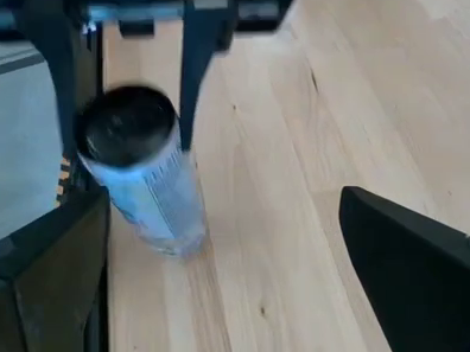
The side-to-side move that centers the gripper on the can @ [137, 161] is 40mm left.
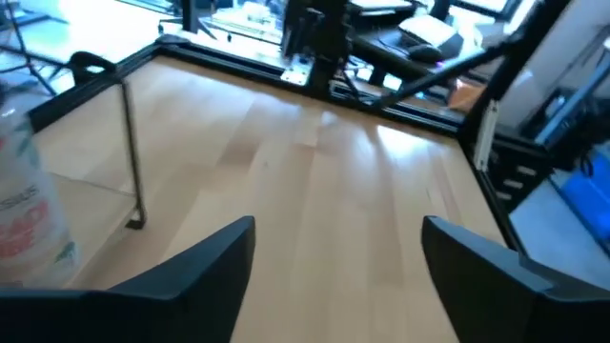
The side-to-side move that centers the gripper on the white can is 198mm left.
